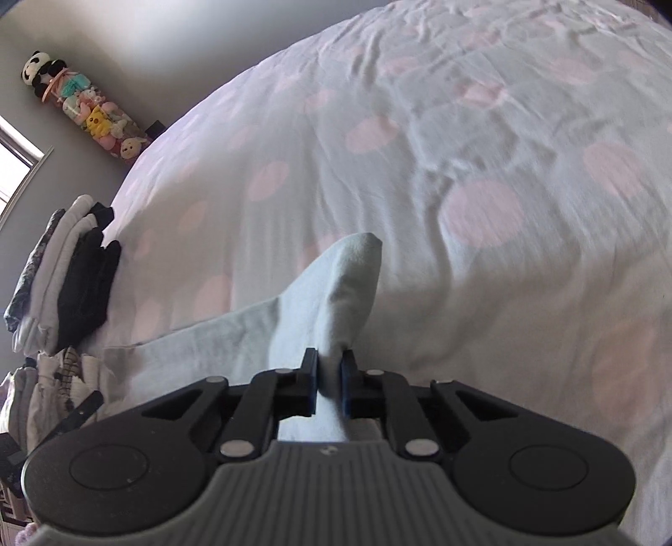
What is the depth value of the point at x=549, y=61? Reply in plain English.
Close to 27.1 cm.
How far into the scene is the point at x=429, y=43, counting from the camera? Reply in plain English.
It's about 41.5 cm away.
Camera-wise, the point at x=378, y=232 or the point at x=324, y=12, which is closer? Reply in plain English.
Going with the point at x=378, y=232.
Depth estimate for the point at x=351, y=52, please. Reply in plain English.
Looks like 53.0 cm.
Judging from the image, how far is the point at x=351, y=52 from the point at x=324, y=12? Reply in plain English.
Approximately 111.6 cm.
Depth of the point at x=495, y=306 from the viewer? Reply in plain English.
20.7 cm from the camera.
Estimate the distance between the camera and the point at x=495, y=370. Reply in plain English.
Estimated at 18.8 cm.
